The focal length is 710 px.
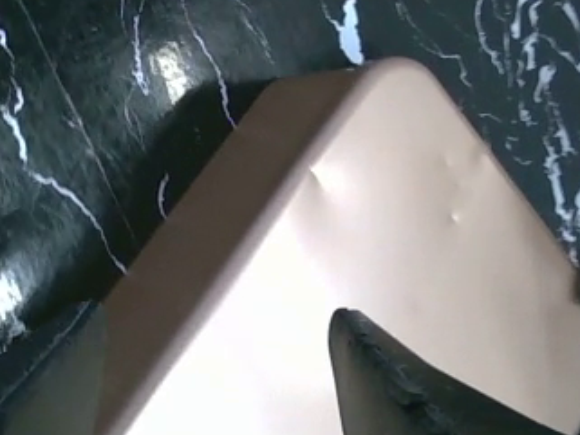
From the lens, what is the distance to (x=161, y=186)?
10.20 inches

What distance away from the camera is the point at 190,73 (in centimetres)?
26.2

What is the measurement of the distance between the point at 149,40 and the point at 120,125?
3.2 centimetres

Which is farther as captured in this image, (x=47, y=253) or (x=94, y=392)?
(x=47, y=253)

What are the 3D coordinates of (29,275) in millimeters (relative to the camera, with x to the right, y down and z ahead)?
(-88, 20, 232)

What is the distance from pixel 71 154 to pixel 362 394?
0.154 m

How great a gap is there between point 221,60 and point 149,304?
10.2 cm

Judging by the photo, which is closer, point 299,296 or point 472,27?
point 299,296

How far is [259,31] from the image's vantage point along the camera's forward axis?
278 millimetres

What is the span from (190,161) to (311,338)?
0.283 feet

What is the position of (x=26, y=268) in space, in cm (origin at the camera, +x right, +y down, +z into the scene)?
(-8.9, 1.7, 23.1)

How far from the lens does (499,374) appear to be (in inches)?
10.91

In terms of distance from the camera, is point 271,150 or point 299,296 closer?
point 299,296

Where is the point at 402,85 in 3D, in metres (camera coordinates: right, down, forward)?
(0.036, -0.043, 0.235)

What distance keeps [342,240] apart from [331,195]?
0.050 feet

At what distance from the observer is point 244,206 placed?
0.729 feet

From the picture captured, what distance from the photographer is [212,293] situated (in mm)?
203

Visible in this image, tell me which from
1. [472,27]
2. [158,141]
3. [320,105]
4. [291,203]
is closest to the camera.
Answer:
[291,203]

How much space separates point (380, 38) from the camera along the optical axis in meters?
0.316

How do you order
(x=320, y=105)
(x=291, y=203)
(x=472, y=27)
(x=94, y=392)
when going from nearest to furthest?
(x=94, y=392) → (x=291, y=203) → (x=320, y=105) → (x=472, y=27)

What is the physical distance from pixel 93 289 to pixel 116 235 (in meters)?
0.021

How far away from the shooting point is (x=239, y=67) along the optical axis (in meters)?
0.275

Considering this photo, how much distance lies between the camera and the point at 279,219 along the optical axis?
0.696 ft
